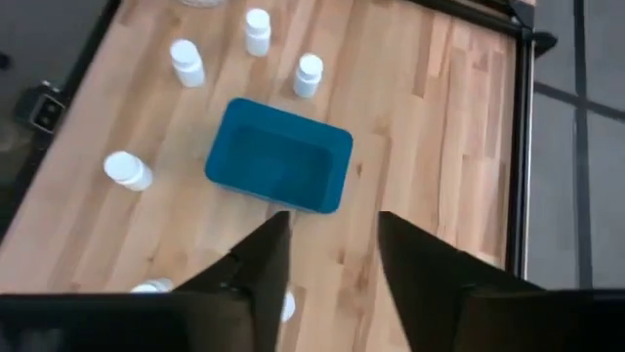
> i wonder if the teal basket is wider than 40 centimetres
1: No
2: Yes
1: No
